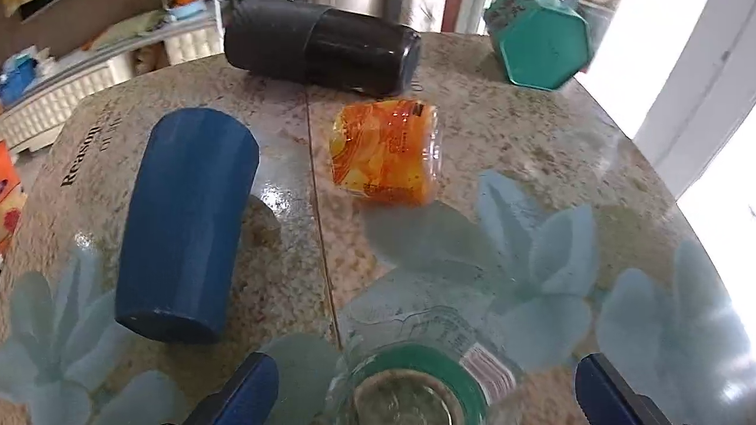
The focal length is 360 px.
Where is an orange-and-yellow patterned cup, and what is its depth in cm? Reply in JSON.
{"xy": [384, 152], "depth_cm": 19.0}
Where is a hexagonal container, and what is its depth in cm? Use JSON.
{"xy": [537, 40], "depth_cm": 31.2}
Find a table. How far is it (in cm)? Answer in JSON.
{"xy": [499, 146], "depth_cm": 29.3}
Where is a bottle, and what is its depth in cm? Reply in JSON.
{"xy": [322, 46], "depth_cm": 25.3}
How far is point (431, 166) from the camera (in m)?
0.20
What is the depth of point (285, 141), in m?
0.26
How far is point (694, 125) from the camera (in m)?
0.52
